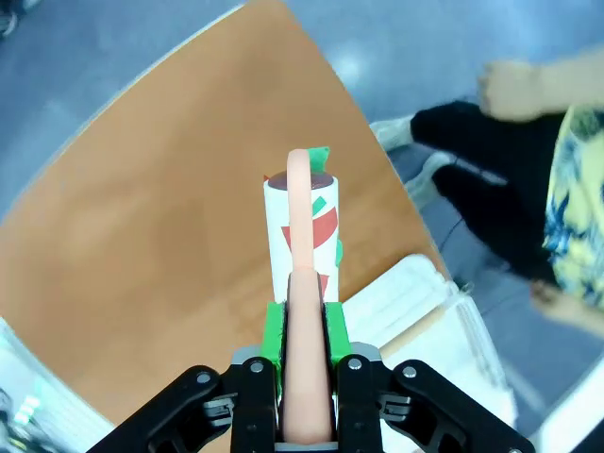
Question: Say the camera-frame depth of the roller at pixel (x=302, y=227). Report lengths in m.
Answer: 0.159

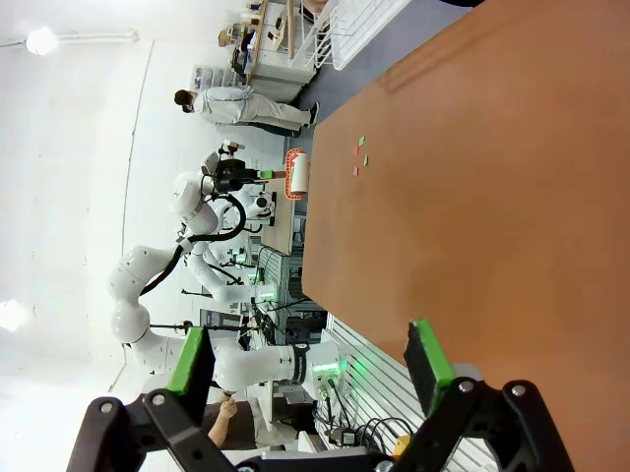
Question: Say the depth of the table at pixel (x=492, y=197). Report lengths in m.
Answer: 0.437

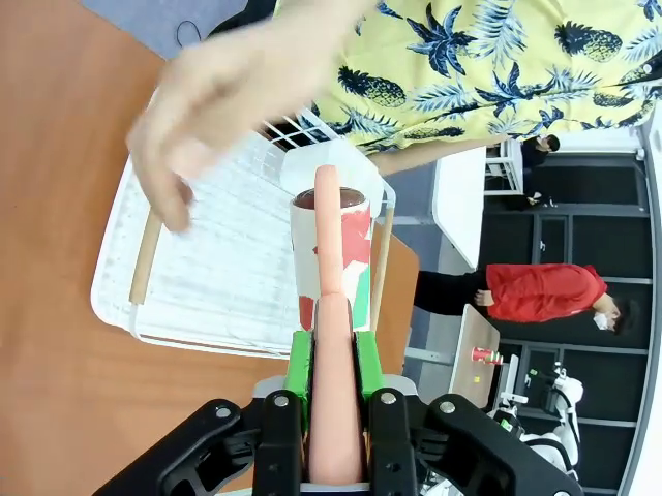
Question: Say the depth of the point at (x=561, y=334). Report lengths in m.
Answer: 3.808

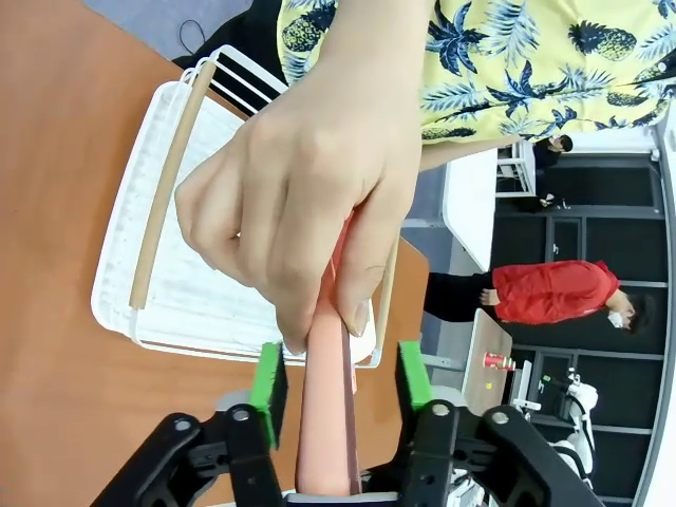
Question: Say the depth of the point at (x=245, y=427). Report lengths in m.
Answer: 0.097

